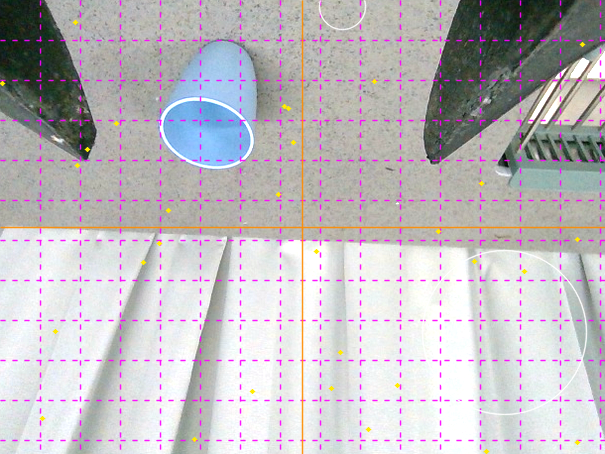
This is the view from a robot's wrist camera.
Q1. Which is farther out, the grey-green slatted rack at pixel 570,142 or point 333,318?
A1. Point 333,318

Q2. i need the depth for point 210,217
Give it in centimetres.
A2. About 62.3 cm

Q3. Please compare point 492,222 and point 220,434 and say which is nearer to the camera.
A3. Point 220,434

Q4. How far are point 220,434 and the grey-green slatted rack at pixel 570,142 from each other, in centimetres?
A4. About 57.5 cm

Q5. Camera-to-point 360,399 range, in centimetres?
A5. About 53.1 cm

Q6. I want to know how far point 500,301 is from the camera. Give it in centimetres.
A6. About 62.5 cm

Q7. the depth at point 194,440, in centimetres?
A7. About 51.4 cm

